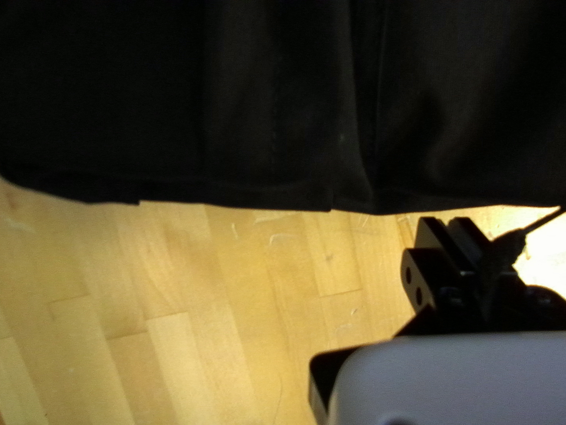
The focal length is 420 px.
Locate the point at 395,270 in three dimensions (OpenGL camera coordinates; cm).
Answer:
(7.4, -3.8, -26.8)

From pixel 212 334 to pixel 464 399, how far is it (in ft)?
0.75

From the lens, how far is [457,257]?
0.409 feet

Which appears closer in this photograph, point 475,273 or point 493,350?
point 493,350

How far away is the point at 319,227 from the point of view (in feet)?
0.86

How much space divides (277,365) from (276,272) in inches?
2.69

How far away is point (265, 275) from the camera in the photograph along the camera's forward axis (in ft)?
0.88

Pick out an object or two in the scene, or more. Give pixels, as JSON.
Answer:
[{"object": "backpack", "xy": [279, 102]}]

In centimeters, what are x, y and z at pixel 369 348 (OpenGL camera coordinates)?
(1.7, -2.7, -7.9)

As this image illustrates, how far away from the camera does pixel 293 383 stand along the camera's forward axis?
0.28 m

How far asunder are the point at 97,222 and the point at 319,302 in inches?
6.05

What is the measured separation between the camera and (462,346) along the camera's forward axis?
7.7 cm

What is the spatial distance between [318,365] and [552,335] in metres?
0.05

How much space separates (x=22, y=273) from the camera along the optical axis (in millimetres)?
262

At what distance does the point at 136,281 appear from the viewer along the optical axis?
26.5cm

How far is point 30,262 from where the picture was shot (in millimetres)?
261

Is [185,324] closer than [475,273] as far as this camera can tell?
No

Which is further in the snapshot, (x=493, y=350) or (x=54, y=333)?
(x=54, y=333)
